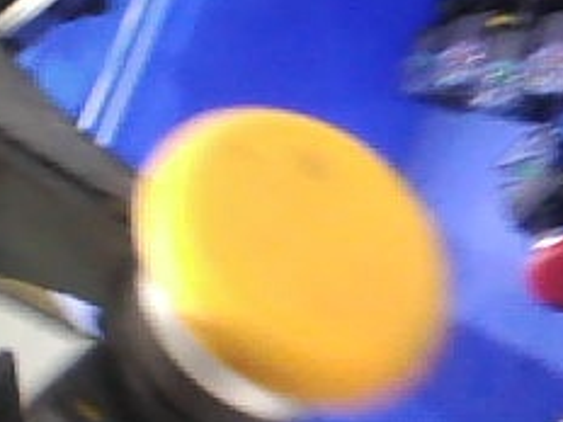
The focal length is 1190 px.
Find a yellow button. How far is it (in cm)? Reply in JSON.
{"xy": [292, 253], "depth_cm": 13.6}
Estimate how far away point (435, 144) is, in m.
0.593
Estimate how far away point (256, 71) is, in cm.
59.4
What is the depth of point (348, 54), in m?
0.613
